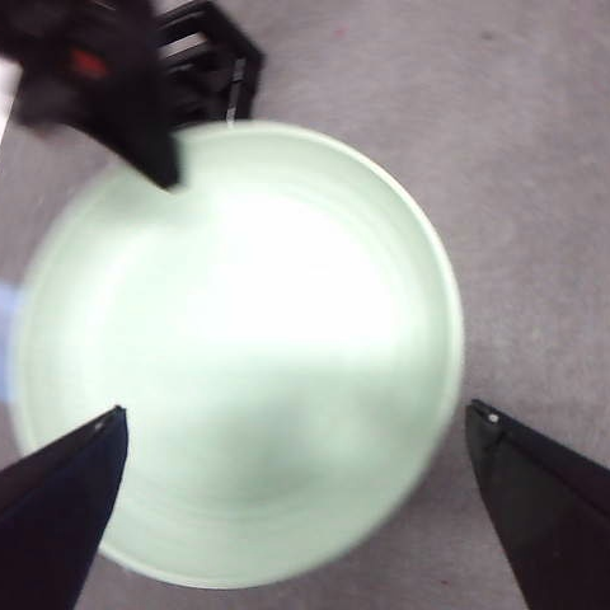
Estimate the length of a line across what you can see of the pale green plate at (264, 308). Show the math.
True size ~ 19.0 cm
Edges: (102, 177), (376, 525)
Size in pixels = sqrt((376 - 102)**2 + (525 - 177)**2) = 443 px
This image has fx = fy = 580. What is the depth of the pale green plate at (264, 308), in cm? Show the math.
Depth = focal length * true size / size in pixels = 580 * 19.0 / 443 = 24.9 cm
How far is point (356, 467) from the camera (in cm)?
23.2
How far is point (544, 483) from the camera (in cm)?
9.9
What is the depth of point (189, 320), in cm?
27.1
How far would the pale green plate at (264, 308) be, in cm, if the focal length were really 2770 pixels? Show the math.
Depth = focal length * true size / size in pixels = 2770 * 19.0 / 443 = 118.8 cm
